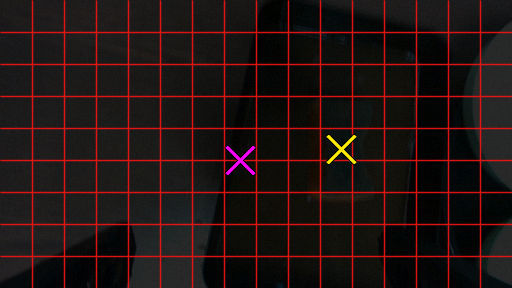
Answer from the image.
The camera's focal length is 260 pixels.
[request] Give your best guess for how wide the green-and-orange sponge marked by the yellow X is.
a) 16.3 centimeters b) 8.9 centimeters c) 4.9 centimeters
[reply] c
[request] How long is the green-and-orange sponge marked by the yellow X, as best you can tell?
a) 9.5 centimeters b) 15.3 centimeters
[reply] a
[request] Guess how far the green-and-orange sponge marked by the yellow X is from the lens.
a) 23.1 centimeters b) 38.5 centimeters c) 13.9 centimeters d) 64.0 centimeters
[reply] a
